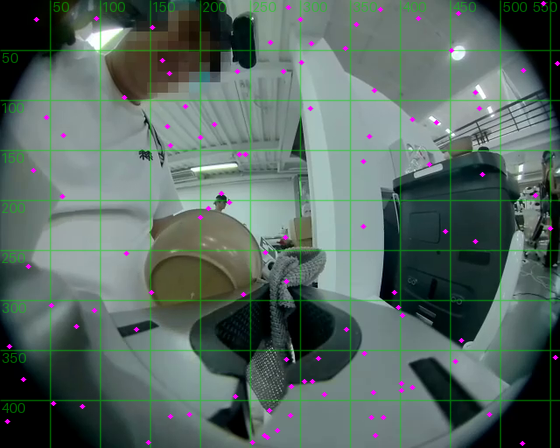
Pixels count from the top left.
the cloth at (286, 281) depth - 9.1 centimeters
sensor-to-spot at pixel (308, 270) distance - 9.6 centimeters
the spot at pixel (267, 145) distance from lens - 265.3 centimeters
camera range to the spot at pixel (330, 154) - 47.7 centimeters
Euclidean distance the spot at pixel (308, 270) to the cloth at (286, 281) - 1.8 centimeters
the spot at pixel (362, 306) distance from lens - 6.1 centimeters
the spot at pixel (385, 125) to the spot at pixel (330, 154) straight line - 217.8 centimeters
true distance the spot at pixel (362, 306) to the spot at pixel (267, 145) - 311.2 centimeters
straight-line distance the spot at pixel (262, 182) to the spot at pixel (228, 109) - 197.9 centimeters
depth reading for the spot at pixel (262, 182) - 347.2 centimeters
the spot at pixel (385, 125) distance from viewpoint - 148.4 centimeters
